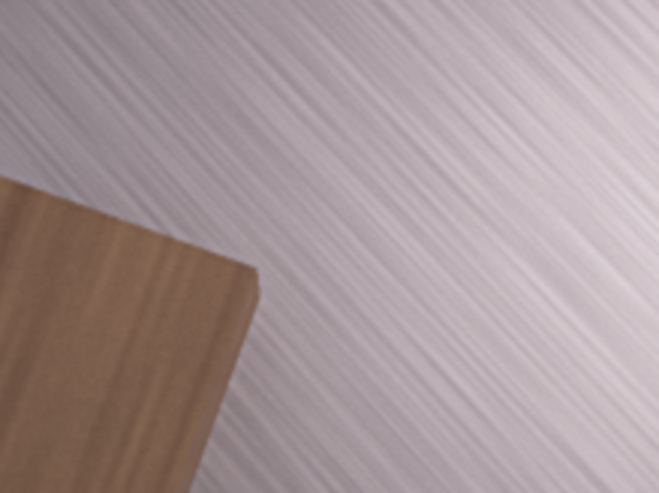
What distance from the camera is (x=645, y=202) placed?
0.558ft

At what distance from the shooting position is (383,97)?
17.0 cm

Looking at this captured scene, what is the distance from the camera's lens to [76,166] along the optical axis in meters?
0.166

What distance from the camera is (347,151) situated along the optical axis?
169 mm

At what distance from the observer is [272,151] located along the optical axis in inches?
6.61

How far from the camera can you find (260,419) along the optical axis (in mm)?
162

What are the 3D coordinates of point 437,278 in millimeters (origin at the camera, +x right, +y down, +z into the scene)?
(17, 5, 167)

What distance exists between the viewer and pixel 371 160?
16.9 cm

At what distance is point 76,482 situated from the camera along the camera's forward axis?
0.120 meters

